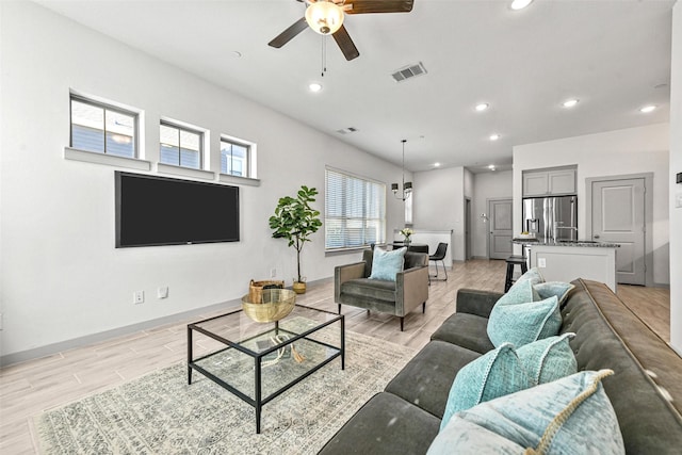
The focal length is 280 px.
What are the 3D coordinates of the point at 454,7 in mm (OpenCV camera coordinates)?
(975, -1886, 2391)

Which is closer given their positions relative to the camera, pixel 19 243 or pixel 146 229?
pixel 19 243

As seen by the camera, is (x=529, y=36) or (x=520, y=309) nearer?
(x=520, y=309)

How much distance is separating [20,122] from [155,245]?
147cm

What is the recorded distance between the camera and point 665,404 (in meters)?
0.56

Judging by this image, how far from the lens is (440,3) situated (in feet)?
7.72

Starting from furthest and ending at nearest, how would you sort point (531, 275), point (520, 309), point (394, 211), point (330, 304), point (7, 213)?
point (394, 211), point (330, 304), point (7, 213), point (531, 275), point (520, 309)

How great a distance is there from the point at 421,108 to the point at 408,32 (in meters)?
1.83

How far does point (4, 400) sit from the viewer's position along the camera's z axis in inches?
72.7

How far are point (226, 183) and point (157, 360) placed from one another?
2263 mm

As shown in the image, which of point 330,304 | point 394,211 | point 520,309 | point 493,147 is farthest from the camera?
point 394,211

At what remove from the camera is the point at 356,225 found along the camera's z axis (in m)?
6.59

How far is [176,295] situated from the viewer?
329 centimetres

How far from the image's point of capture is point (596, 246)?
333 centimetres

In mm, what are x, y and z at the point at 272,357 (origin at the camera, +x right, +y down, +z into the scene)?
(-527, 996, 2133)

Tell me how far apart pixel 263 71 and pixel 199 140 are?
1.23 metres

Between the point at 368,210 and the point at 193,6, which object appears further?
the point at 368,210

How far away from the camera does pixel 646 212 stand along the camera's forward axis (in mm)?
5074

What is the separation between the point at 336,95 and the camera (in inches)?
157

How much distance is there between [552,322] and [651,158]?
6.13 m

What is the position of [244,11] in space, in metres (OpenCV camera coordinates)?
(-0.85, -1.91, 2.45)

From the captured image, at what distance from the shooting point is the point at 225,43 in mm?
2871

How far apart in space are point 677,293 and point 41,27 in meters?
6.04
